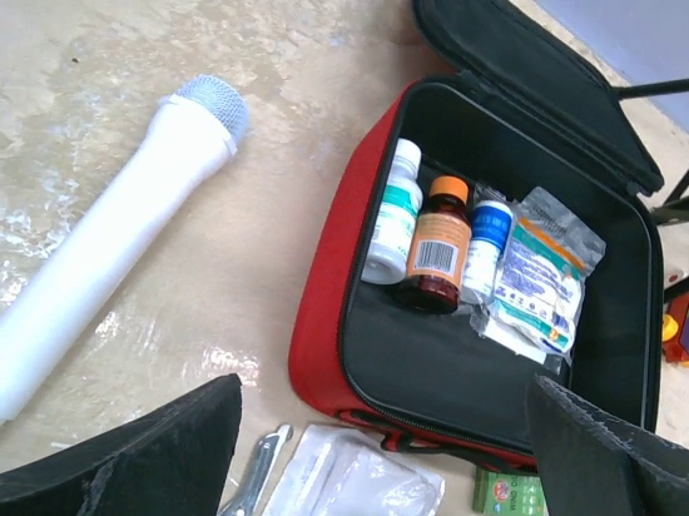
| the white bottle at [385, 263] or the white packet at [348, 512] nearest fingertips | white bottle |
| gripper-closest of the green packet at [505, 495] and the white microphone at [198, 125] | white microphone |
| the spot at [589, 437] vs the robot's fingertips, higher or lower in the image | lower |
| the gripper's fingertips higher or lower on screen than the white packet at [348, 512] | higher |
